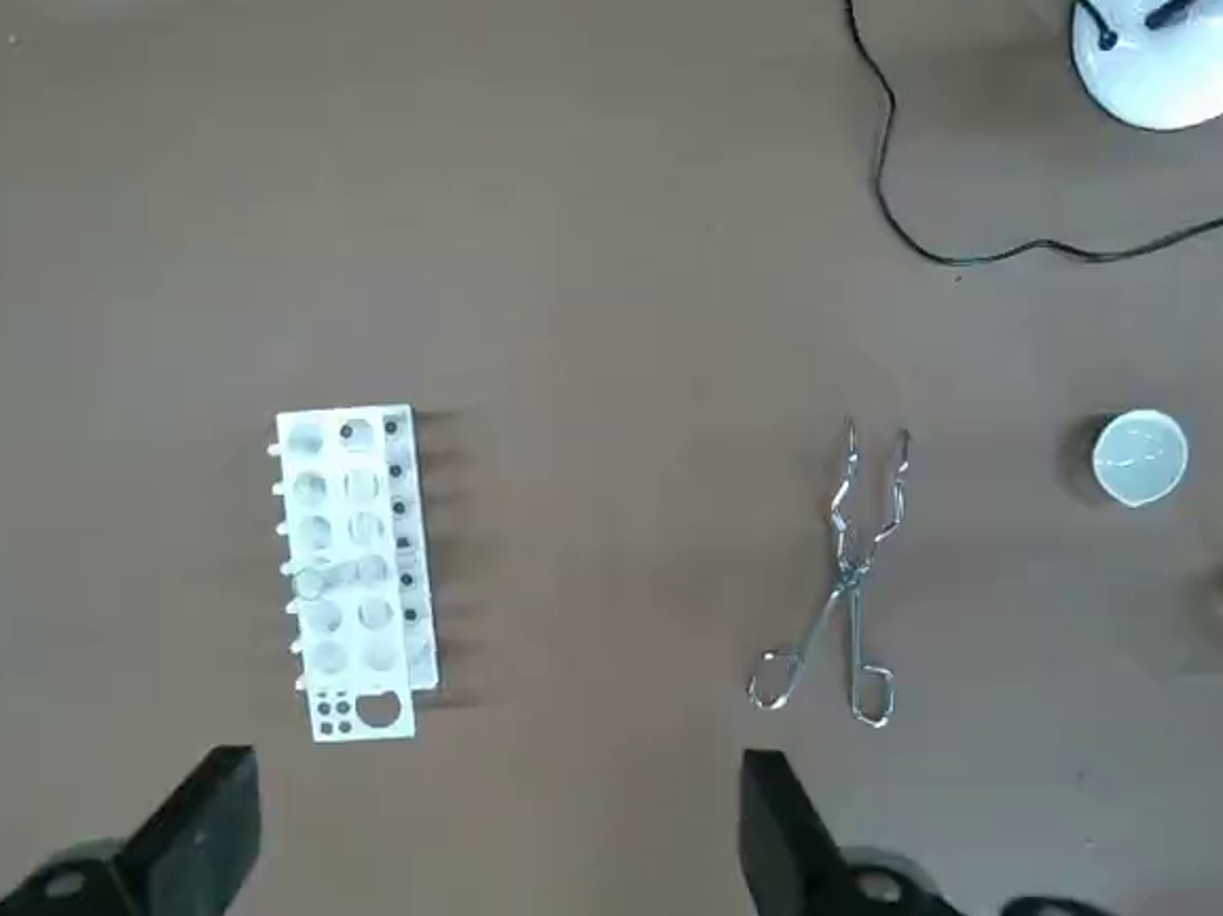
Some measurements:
### What's the real length of the white test tube rack, longest dimension? A rough figure will do. Use a full sentence.
Measured end to end, the white test tube rack is approximately 22 centimeters.

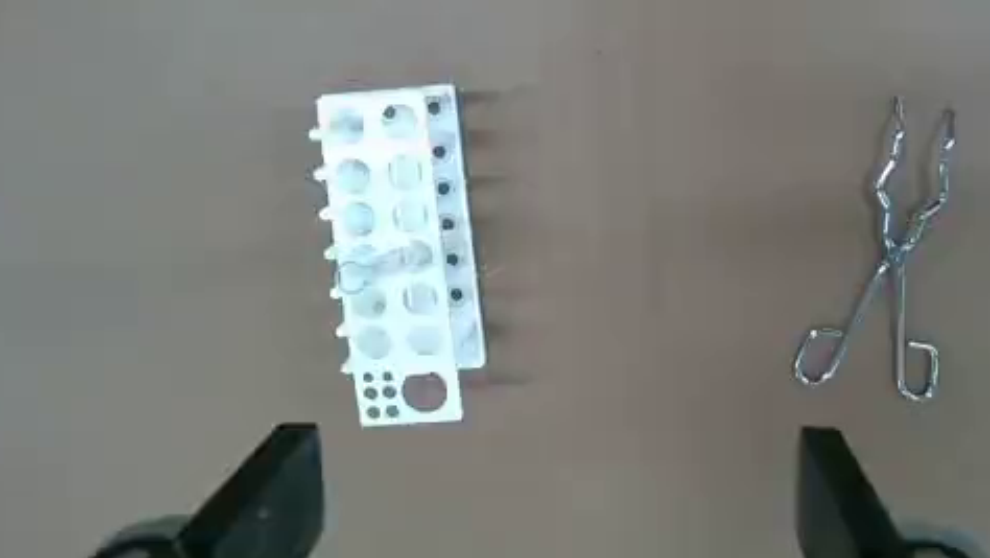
### What's the real length of the test tube rack, longest dimension? A rough figure will do. Use a full sentence.
Measured end to end, the test tube rack is approximately 22 centimeters.

